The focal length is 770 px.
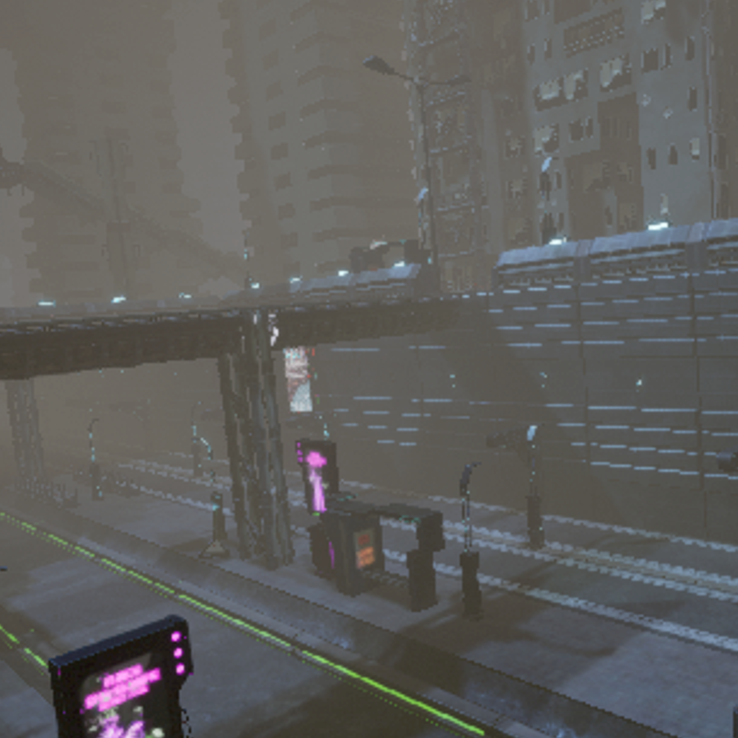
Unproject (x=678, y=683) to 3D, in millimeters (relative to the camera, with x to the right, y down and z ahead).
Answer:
(9064, 9154, 21588)

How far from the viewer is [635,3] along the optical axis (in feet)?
158

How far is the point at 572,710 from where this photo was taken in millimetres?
21475

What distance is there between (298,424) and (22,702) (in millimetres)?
27827

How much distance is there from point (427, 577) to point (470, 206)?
34.8 metres

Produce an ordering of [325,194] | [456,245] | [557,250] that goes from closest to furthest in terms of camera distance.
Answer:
[557,250] < [456,245] < [325,194]

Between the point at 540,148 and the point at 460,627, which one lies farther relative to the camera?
the point at 540,148

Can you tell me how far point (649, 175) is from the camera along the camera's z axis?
48.5 m

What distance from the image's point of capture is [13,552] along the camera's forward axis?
160 ft

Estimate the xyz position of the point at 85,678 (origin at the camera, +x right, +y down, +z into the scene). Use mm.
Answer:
(-4763, 5314, 13725)

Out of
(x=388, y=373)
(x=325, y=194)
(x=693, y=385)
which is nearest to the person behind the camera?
(x=693, y=385)

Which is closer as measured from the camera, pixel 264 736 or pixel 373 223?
pixel 264 736

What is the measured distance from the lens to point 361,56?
76.3 metres

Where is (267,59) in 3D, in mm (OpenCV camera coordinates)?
(-9850, -31340, 80349)

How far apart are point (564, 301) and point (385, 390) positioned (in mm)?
15445

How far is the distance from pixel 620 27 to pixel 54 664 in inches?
1998

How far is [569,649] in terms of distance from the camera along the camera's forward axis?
80.6 feet

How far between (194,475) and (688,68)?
44.6 meters

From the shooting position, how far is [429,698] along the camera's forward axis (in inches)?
921

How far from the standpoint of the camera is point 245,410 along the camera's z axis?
119 feet

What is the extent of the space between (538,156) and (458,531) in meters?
29.8

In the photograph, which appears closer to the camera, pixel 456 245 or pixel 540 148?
pixel 540 148

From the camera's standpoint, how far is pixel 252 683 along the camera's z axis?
27.5 m
